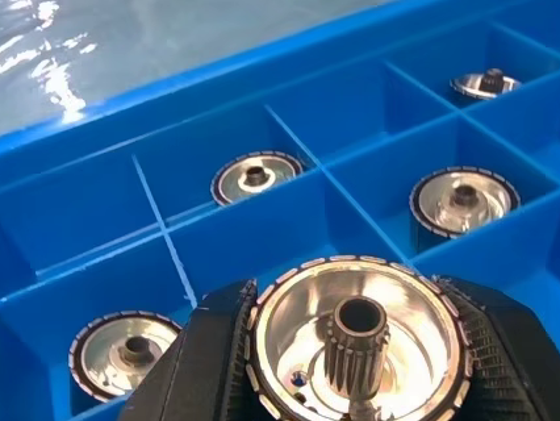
Q1. At what distance from the camera does the metal rollers near (354, 375) appear? Round it.
A1. 0.08m.

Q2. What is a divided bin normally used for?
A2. It keeps small parts sorted and separated.

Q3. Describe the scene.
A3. A dark gripper holds a shiny, round metal part with a toothed post in its center. Behind it is a blue bin split into compartments, some holding similar parts and others empty. A shiny grey surface is visible beyond the bin.

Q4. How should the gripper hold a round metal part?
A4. Gently, by its outer rim.

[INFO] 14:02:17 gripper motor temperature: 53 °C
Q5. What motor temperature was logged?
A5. 53 °C

